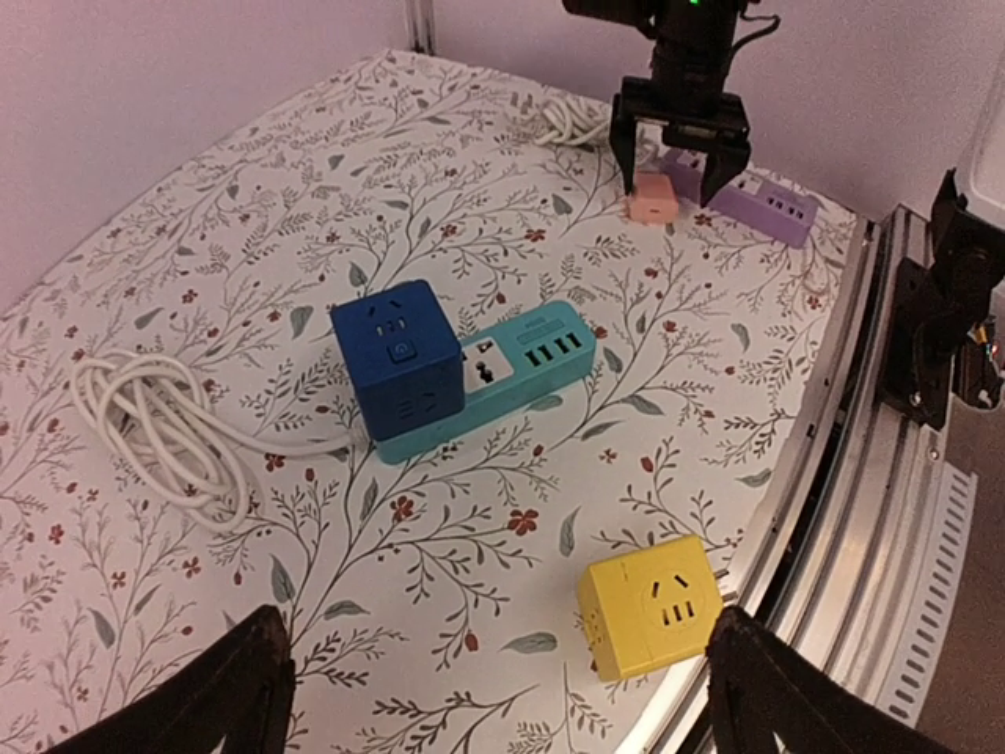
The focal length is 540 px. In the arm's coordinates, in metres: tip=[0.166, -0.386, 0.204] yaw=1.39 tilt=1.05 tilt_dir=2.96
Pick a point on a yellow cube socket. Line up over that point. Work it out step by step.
Yellow cube socket: pixel (650, 603)
Spot straight below the gripper: (498, 683)
Gap right in the picture ≈ 0.070 m
Gap up in the picture ≈ 0.032 m
Picture right, in the arm's axes = (cos(yaw), sin(yaw)) = (cos(1.39), sin(1.39)) = (0.180, 0.984)
Picture up, in the arm's axes = (-sin(yaw), cos(yaw)) = (-0.984, 0.180)
Move = gap right × picture right + gap up × picture up = 0.070 × (0.180, 0.984) + 0.032 × (-0.984, 0.180) = (-0.019, 0.075) m
New position = tip + move = (0.166, -0.386) + (-0.019, 0.075) = (0.147, -0.311) m
Distance to move = √((-0.019)² + 0.075²) = 0.077 m
Lined up before the move (within 0.02 m)? 0.077 ≥ 0.02, so no
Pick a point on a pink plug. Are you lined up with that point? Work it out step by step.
Pink plug: pixel (654, 204)
Spot straight below the gripper: (498, 683)
Gap right in the picture ≈ 0.137 m
Gap up in the picture ≈ 0.369 m
Picture right, in the arm's axes = (cos(yaw), sin(yaw)) = (cos(1.39), sin(1.39)) = (0.180, 0.984)
Picture up, in the arm's axes = (-sin(yaw), cos(yaw)) = (-0.984, 0.180)
Move = gap right × picture right + gap up × picture up = 0.137 × (0.180, 0.984) + 0.369 × (-0.984, 0.180) = (-0.338, 0.201) m
New position = tip + move = (0.166, -0.386) + (-0.338, 0.201) = (-0.172, -0.185) m
Distance to move = √((-0.338)² + 0.201²) = 0.393 m
Lined up (within 0.02 m)? 0.393 ≥ 0.02, so no
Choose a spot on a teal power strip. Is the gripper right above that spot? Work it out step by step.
Teal power strip: pixel (531, 354)
Spot straight below the gripper: (498, 683)
Gap right in the picture ≈ 0.021 m
Gap up in the picture ≈ 0.197 m
Picture right, in the arm's axes = (cos(yaw), sin(yaw)) = (cos(1.39), sin(1.39)) = (0.180, 0.984)
Picture up, in the arm's axes = (-sin(yaw), cos(yaw)) = (-0.984, 0.180)
Move = gap right × picture right + gap up × picture up = 0.021 × (0.180, 0.984) + 0.197 × (-0.984, 0.180) = (-0.190, 0.056) m
New position = tip + move = (0.166, -0.386) + (-0.190, 0.056) = (-0.024, -0.330) m
Distance to move = √((-0.190)² + 0.056²) = 0.198 m
Lined up (within 0.02 m)? 0.198 ≥ 0.02, so no
